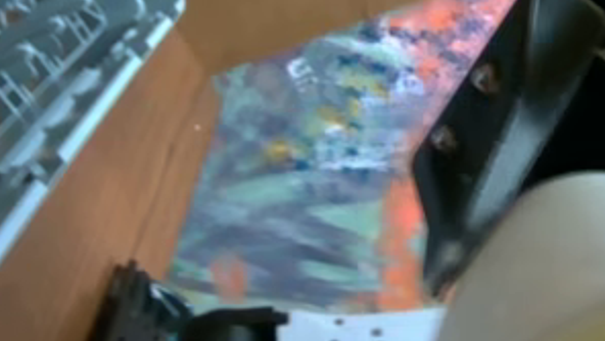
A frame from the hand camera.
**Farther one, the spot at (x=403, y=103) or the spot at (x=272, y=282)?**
The spot at (x=272, y=282).

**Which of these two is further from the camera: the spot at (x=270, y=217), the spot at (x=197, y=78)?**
The spot at (x=270, y=217).

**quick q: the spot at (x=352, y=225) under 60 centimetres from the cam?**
No.

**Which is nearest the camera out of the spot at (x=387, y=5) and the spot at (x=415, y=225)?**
The spot at (x=387, y=5).

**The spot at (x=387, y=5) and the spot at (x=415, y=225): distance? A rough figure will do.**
37 centimetres.

